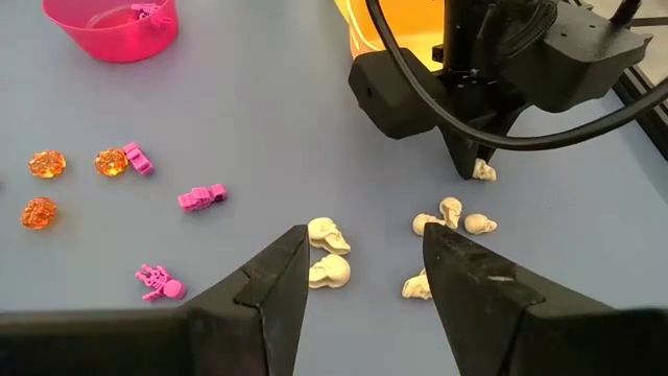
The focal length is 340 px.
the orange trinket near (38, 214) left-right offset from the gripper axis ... left by 0.224 m
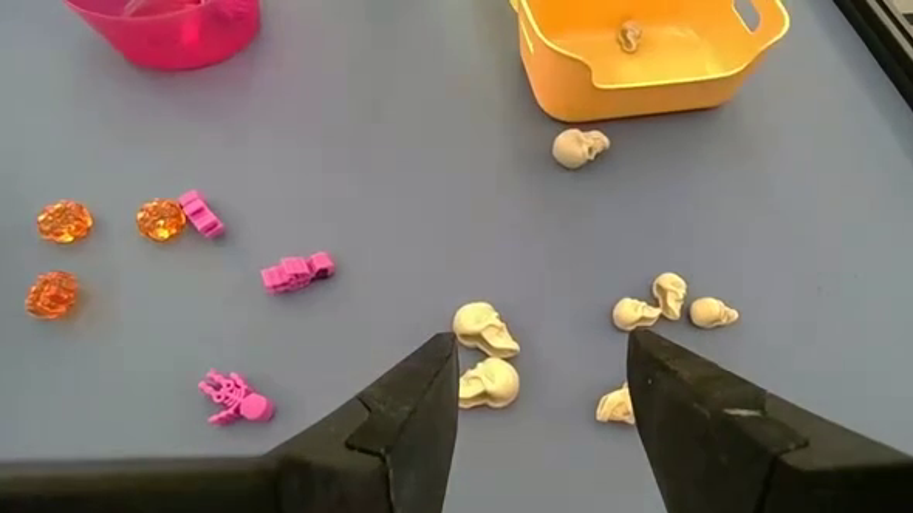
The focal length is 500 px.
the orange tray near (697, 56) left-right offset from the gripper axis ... right by 0.136 m
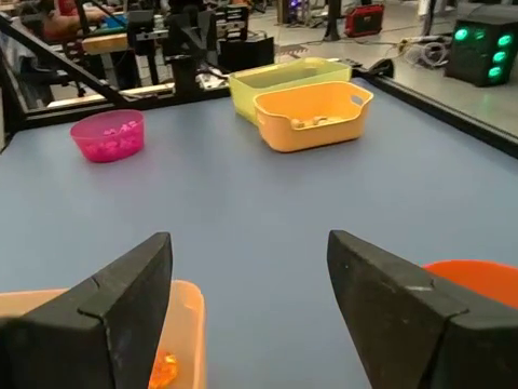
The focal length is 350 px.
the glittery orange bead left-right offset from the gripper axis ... left by 0.045 m
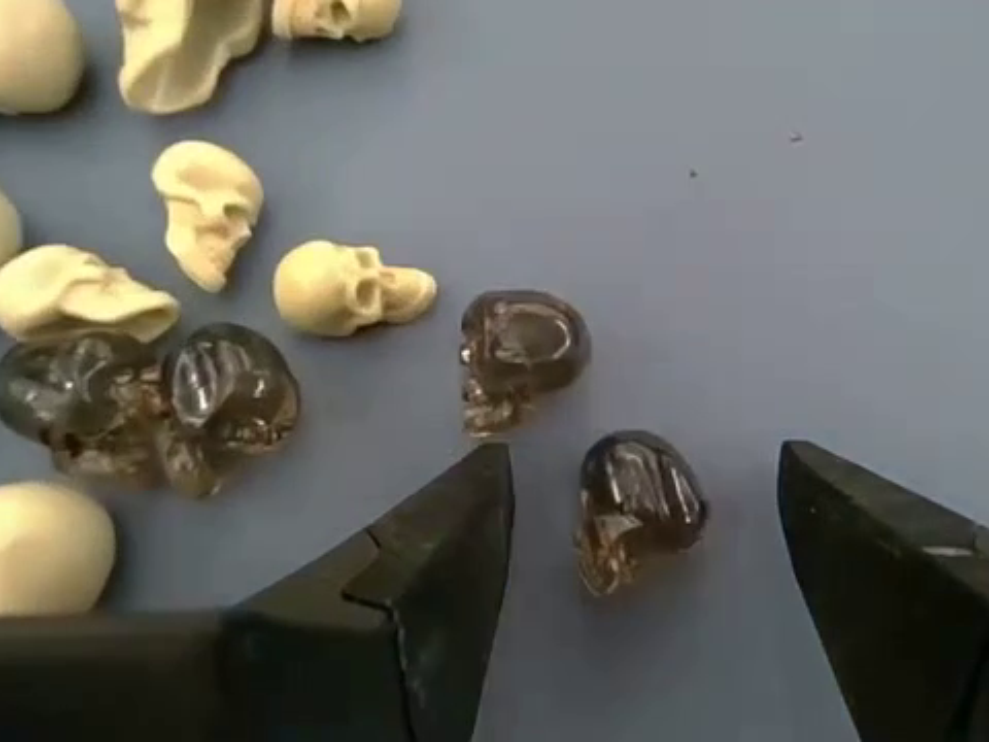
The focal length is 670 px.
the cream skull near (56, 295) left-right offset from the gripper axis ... left by 0.088 m
